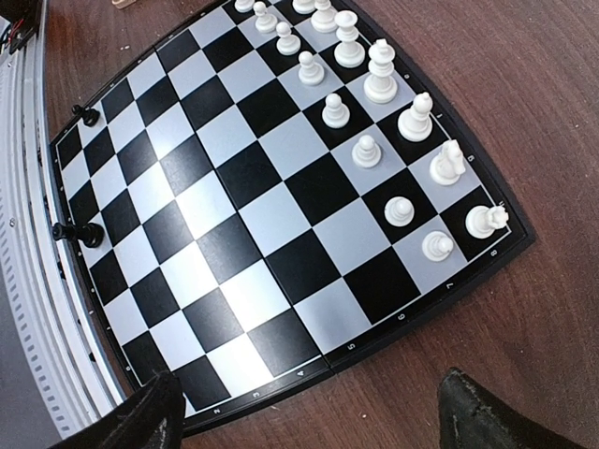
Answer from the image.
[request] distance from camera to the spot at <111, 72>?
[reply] Approximately 0.242 m.
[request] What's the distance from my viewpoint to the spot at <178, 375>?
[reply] Approximately 0.179 m.
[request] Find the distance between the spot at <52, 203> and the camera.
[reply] Approximately 0.236 m.
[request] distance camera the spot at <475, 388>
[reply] Approximately 0.072 m.
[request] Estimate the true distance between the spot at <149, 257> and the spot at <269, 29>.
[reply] Approximately 0.175 m.
